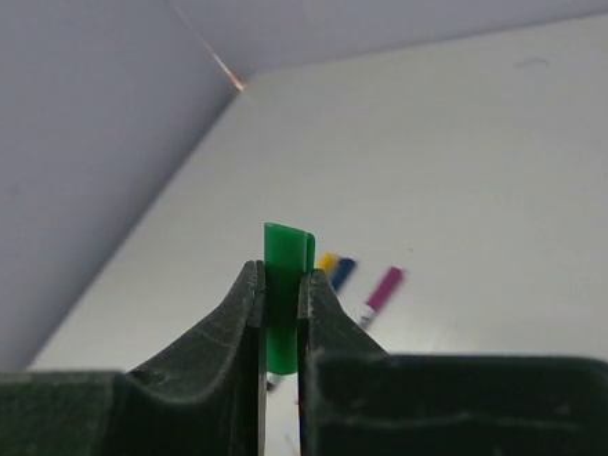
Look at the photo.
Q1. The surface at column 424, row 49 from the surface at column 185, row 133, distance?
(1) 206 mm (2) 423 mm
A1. 2

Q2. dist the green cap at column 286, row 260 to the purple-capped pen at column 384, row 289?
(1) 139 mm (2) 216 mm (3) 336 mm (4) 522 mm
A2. 3

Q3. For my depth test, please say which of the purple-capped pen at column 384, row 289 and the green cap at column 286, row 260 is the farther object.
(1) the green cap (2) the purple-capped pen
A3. 2

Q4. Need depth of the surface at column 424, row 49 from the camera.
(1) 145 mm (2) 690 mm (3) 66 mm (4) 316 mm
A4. 2

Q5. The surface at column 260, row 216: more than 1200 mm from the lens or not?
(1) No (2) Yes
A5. 1

